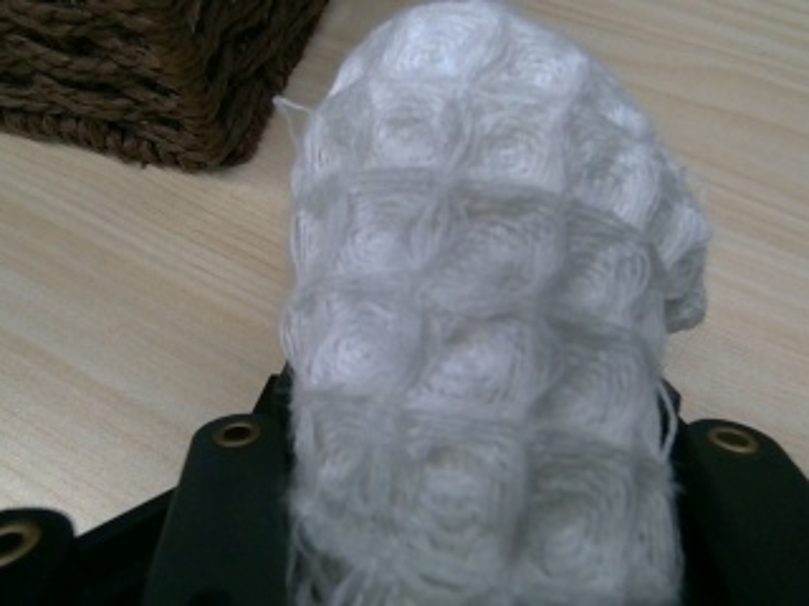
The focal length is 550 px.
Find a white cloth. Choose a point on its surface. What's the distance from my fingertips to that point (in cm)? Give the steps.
Where the fingertips would meet: pixel (439, 335), depth ≈ 11.2 cm
White cloth: pixel (481, 329), depth ≈ 6.3 cm
Ahead = object depth − fingertip depth = 6.3 − 11.2 = -4.9 cm
Right of the fingertips ≈ 0.1 cm
Down from the fingertips ≈ -0.4 cm
Straight-line distance = √(ahead² + right² + down²) = √((-4.9)² + 0.1² + (-0.4)²) = 4.9 cm
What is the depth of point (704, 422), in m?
0.077
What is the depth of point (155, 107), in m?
0.125
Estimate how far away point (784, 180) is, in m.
0.150
